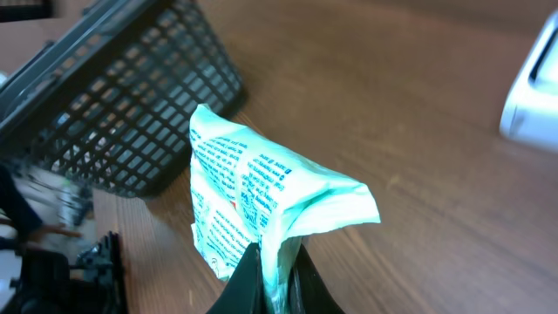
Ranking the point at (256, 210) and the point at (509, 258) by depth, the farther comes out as the point at (509, 258).
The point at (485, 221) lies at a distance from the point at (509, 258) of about 4.0 cm.
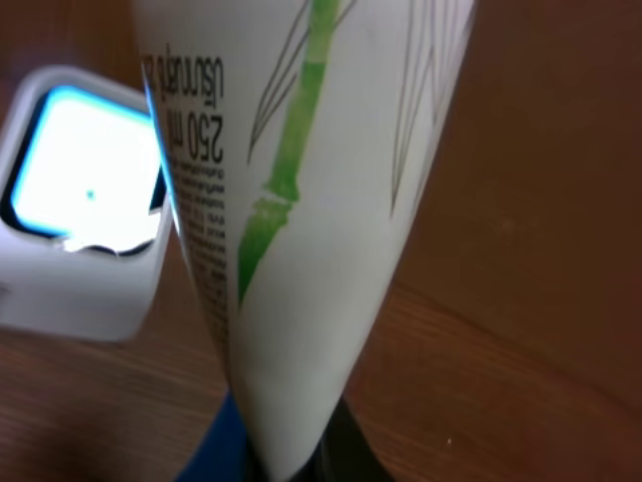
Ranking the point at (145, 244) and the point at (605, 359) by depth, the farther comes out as the point at (605, 359).
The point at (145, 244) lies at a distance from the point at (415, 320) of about 25.9 cm.
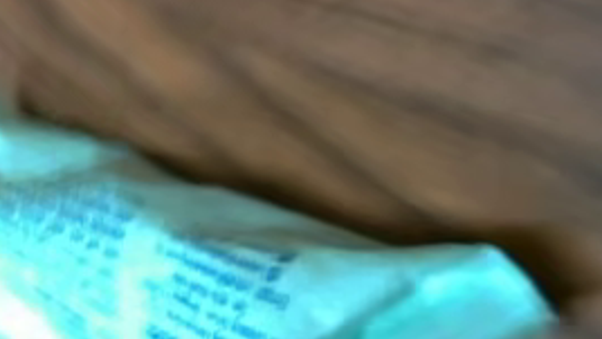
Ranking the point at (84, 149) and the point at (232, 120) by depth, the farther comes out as the point at (84, 149).
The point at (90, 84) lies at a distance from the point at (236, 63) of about 4.1 cm.
